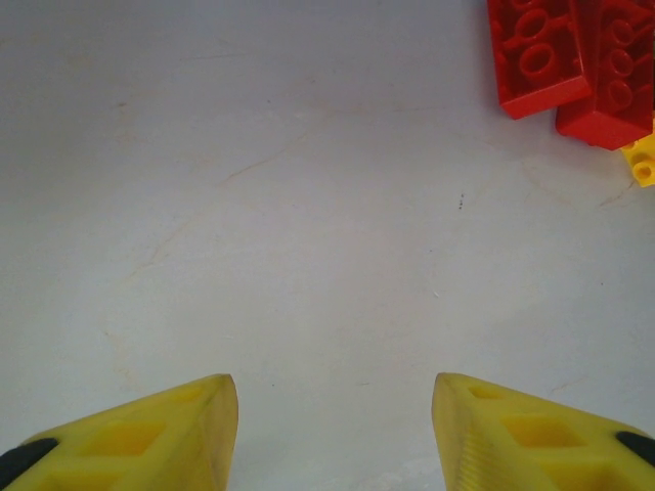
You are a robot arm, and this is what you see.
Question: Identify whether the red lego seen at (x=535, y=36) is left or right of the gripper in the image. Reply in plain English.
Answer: Relative to my fingers, the red lego seen at (x=535, y=36) is on my right.

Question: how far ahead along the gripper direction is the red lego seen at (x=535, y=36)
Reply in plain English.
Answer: Looking down the gripper's axis, the fingertips are behind the red lego seen at (x=535, y=36) by 12 centimetres.

